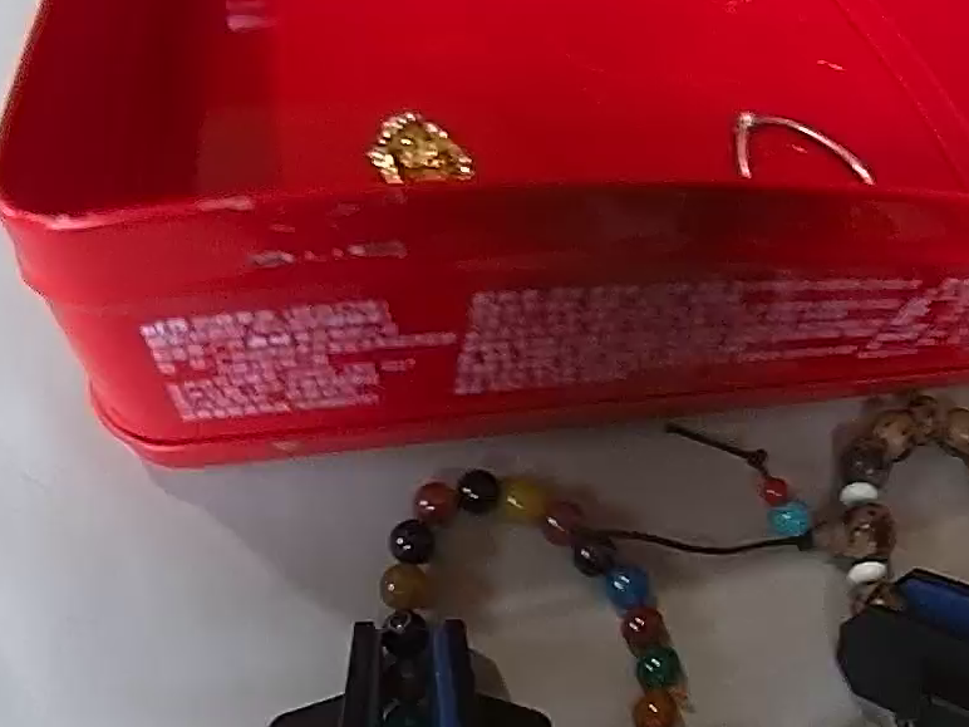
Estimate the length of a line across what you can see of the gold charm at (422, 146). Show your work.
True size ≈ 2.1 cm
Opposite edges: (367, 151), (459, 143)
Size in the image = √((459 - 367)² + (151 - 143)²) = 92 px
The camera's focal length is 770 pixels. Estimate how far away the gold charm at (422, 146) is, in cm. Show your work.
Depth = focal length · true size / size in the image = 770 · 2.1 / 92 = 17.6 cm
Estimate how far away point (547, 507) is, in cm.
13.4
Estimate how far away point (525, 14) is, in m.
0.20
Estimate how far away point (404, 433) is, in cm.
13.7
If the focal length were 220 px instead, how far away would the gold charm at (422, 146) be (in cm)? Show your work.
Depth = focal length · true size / size in the image = 220 · 2.1 / 92 = 5.0 cm
